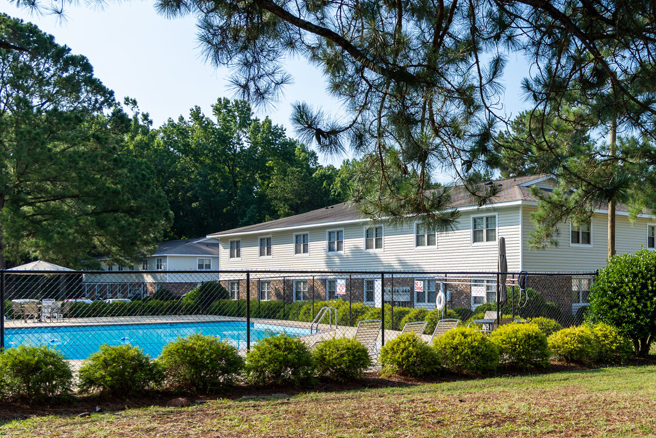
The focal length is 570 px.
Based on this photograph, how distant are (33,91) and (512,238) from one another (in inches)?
841

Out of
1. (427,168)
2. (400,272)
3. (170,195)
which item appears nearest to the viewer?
(427,168)

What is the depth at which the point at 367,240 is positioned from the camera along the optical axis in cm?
2487

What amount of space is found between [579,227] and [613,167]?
12.6 metres

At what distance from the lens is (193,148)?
52.0m

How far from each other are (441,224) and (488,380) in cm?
278

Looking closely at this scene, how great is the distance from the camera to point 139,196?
26.8 m

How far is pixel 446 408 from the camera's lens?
21.1 feet

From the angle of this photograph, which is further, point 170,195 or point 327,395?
point 170,195

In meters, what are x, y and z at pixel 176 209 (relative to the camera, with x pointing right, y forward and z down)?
(-13.50, 50.65, -0.84)

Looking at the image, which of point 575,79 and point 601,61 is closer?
point 601,61

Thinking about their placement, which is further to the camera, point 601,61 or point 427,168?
point 427,168

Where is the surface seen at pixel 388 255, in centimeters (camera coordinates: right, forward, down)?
(256, 2406, 155)

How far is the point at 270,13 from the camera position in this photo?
6.84m

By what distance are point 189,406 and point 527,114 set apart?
7080mm

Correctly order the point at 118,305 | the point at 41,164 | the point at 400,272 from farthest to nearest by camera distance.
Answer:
the point at 41,164 > the point at 118,305 > the point at 400,272

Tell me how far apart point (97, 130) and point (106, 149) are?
2.78 metres

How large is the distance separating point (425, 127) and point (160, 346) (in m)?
12.0

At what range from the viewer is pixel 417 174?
24.4 ft

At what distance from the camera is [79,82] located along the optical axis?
26.8 m

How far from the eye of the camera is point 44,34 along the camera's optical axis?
2623cm

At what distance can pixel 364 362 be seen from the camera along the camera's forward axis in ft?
27.8

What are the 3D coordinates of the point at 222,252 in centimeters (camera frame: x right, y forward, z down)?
(-624, 3361, 195)
